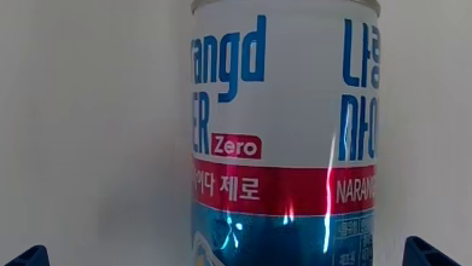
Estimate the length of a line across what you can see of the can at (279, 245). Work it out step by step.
True size ≈ 4.7 cm
Edge pixels: (192, 243), (372, 248)
Apparent size = √((372 − 192)² + (248 − 243)²) = 180 px
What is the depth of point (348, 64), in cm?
11.3
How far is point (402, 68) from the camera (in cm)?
16.5
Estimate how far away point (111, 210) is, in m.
0.154
